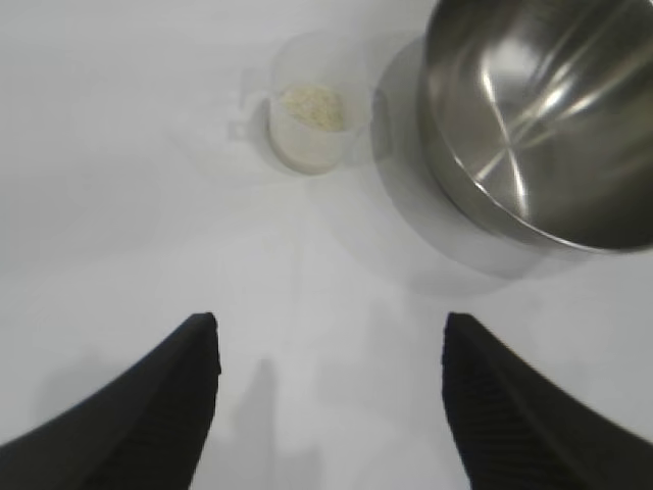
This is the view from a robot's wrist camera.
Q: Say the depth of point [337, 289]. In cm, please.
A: 35.3 centimetres.
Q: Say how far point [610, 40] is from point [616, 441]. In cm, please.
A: 40.0 centimetres.
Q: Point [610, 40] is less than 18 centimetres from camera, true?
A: No.
